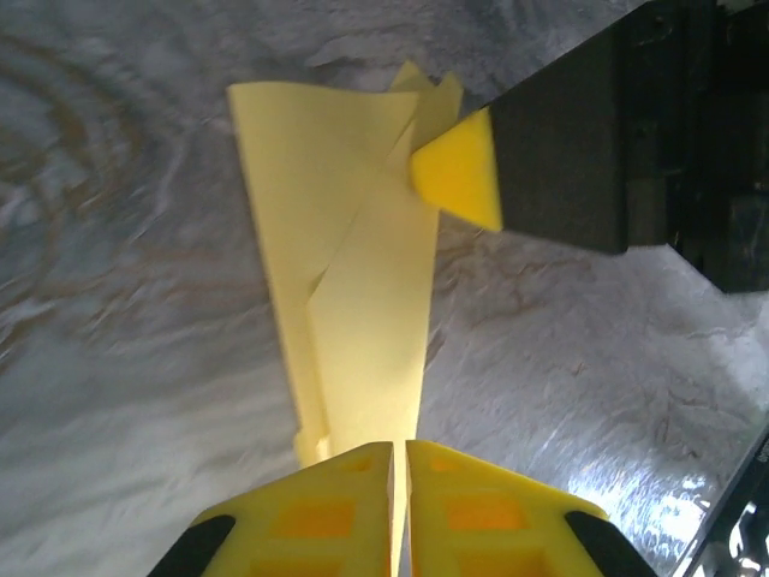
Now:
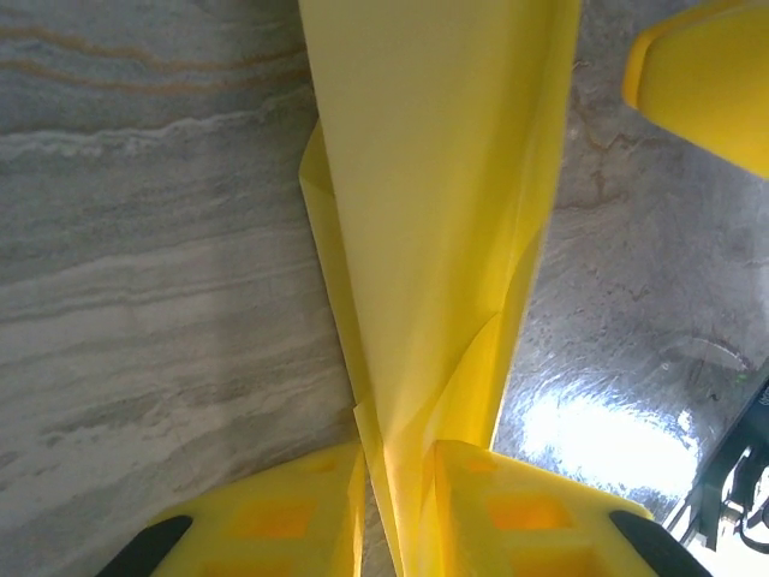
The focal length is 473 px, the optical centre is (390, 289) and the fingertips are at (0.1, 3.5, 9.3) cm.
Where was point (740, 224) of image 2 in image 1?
[671, 305]
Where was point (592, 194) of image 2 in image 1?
[514, 305]
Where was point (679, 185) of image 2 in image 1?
[594, 287]
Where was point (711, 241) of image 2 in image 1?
[642, 322]
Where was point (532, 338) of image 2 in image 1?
[484, 408]
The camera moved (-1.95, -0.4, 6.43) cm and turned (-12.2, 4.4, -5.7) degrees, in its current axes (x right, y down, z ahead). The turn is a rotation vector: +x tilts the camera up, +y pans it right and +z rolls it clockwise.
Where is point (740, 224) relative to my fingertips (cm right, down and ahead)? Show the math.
Same point in image 1: (671, 305)
Lens distortion: small
Corrected for the turn = (671, 305) rotated by (12.2, -4.4, 5.7) degrees = (628, 230)
Parallax in x = 628 - 740 = -112 px
Pixels from centre = 628 - 390 = 238 px
Depth = (focal length · move right - pixels from centre · move ahead) / parallax = (473 · (-1.95) - 238 · 6.43) / (-112) = (-922.35 - 1530.34) / (-112) = -2452.69 / (-112) = 21.9 cm
Right of the camera ≈ 16.5 cm
Down from the camera ≈ -3.1 cm
From the fingertips = (right, down, depth) - fingertips = (16.5, -3.1, 21.9) - (0.1, 3.5, 9.3) = (16.4, -6.6, 12.6) cm
Between the fingers? no
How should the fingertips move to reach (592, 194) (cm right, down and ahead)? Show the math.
Same point in image 1: (514, 305)
Lens distortion: small
Corrected for the turn = (514, 305) rotated by (12.2, -4.4, 5.7) degrees = (480, 215)
Parallax in x = 480 - 592 = -112 px
Pixels from centre = 480 - 390 = 90 px
Depth = (focal length · move right - pixels from centre · move ahead) / parallax = (473 · (-1.95) - 90 · 6.43) / (-112) = (-922.35 - 578.7) / (-112) = -1501.05 / (-112) = 13.4 cm
Right of the camera = (x - centre x) · depth / focal length = (592 - 390) · 13.4 / 473 = 5.7 cm
Down from the camera = (y - centre y) · depth / focal length = (194 - 289) · 13.4 / 473 = -2.7 cm
From the fingertips = (right, down, depth) - fingertips = (5.7, -2.7, 13.4) - (0.1, 3.5, 9.3) = (5.6, -6.2, 4.1) cm
Between the fingers? no
